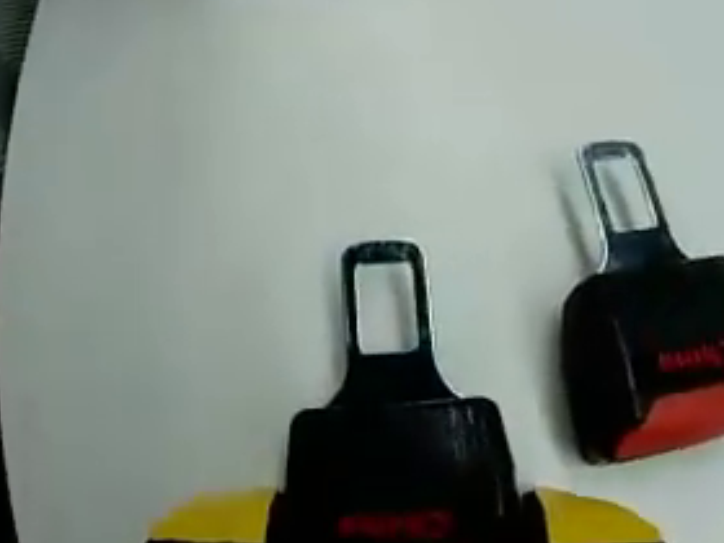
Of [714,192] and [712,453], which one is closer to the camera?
[712,453]

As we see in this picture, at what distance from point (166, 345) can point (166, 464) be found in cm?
3.4

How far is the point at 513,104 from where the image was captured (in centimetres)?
17.6

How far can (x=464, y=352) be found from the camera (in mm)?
145

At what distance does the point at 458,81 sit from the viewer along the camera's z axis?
7.11 inches

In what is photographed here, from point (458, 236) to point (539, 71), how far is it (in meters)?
0.076

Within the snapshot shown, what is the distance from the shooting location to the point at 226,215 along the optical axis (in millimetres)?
165

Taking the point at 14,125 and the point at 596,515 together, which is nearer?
the point at 596,515

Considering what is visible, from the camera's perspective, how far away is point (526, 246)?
15.6 cm

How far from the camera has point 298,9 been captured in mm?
199

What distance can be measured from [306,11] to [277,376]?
0.141 m

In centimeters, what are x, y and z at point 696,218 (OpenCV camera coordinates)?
(11.0, -1.8, 15.7)

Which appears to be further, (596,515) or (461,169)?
(461,169)

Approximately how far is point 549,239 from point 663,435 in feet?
0.220

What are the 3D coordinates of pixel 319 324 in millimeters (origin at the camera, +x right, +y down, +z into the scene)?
(-12, 15, 150)

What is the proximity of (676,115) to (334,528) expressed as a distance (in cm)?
17.9

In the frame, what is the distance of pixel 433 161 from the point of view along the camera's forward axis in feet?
0.552

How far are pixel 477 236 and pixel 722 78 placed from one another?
136mm

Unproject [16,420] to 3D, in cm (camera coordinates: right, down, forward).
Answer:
(-10.8, 4.6, 14.3)

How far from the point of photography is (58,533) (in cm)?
13.0

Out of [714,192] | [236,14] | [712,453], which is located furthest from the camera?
[236,14]

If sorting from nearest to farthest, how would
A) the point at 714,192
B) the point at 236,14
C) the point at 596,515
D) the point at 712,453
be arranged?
the point at 596,515
the point at 712,453
the point at 714,192
the point at 236,14

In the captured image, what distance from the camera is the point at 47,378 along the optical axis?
14.7 centimetres
